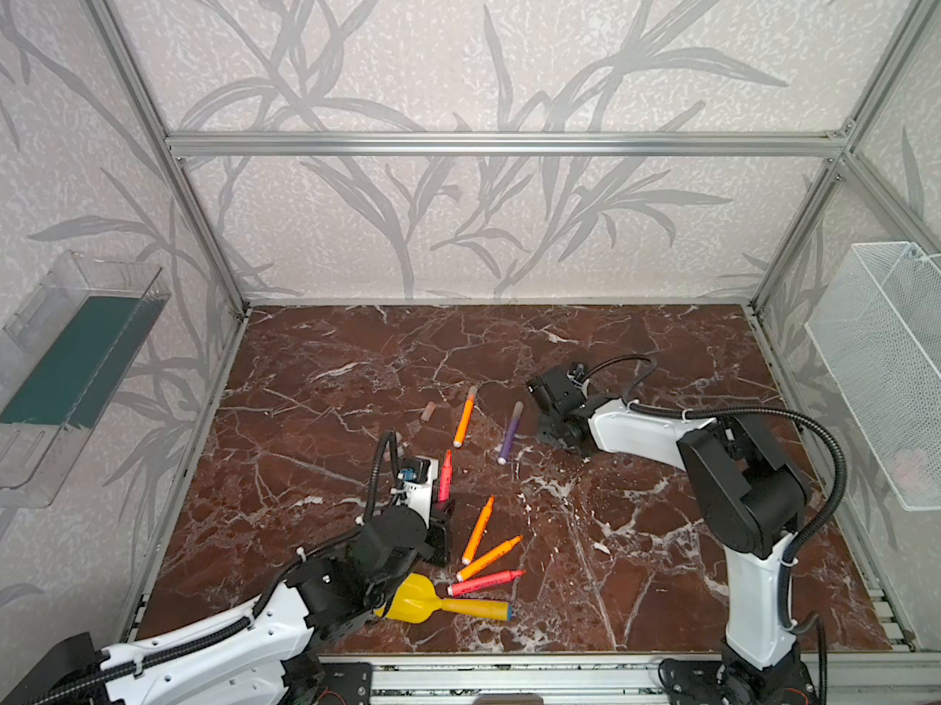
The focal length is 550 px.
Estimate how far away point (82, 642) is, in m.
0.454
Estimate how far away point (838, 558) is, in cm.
87.6
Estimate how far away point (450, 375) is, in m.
1.113
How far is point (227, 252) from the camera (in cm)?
115.9
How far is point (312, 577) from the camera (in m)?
0.603
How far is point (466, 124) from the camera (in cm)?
96.2
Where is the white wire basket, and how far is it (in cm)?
(933, 431), 78.5 cm
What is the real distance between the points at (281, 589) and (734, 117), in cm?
100.7
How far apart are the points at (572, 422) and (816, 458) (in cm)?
58.8
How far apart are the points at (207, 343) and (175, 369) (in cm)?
12.9
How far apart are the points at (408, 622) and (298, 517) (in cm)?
25.8
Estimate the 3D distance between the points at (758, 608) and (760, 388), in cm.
60.0
